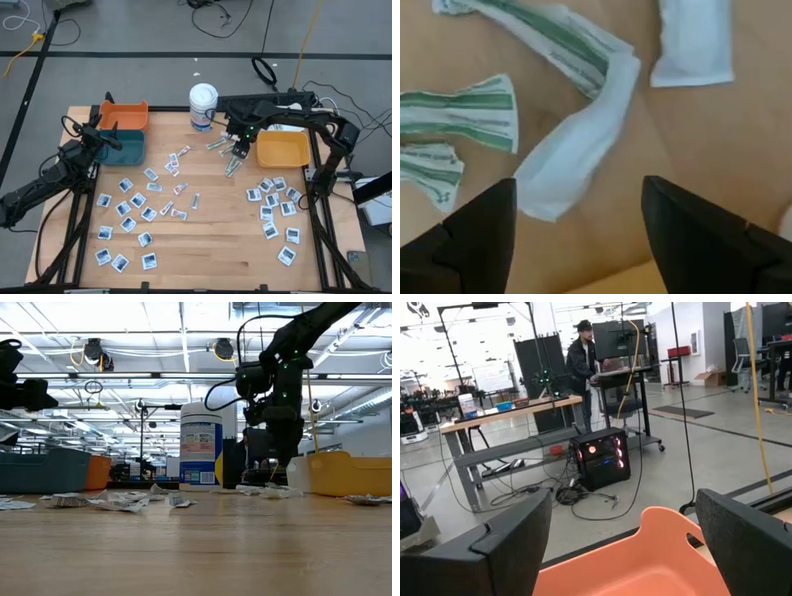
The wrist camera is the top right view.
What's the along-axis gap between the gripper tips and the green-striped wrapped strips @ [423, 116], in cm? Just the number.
5.3
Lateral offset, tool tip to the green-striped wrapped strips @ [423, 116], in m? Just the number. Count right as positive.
-0.062
